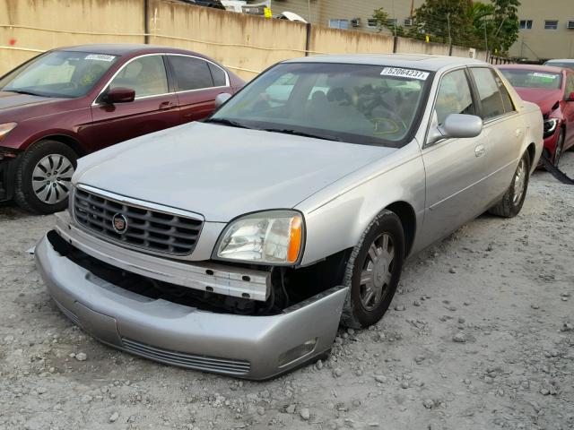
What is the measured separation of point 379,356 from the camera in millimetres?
3279

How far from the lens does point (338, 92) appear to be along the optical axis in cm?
416

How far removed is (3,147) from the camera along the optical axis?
5.09m

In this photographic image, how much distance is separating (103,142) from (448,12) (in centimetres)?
3148

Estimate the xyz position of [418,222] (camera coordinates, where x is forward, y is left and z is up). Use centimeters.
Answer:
(377, -84, -5)

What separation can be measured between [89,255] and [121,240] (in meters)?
0.42

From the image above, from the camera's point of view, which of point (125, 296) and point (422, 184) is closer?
point (125, 296)

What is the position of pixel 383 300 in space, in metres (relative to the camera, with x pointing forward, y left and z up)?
(3.61, -0.59, -0.52)

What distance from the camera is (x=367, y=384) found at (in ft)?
9.84

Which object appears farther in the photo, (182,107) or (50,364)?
(182,107)

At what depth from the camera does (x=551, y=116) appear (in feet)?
27.9

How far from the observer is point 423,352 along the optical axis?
336cm

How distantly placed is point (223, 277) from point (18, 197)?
3304 mm

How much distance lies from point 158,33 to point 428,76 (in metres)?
10.1

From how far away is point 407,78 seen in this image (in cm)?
418

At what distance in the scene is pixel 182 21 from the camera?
13.6 m

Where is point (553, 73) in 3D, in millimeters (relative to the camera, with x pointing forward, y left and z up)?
(9727, -4382, 2320)

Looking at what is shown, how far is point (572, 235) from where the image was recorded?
5660 millimetres

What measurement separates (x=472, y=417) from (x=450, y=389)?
237mm

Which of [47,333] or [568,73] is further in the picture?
[568,73]

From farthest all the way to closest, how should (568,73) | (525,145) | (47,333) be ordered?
1. (568,73)
2. (525,145)
3. (47,333)

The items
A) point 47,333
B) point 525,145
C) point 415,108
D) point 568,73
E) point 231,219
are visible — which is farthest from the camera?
point 568,73

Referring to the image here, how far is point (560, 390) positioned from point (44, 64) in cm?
573
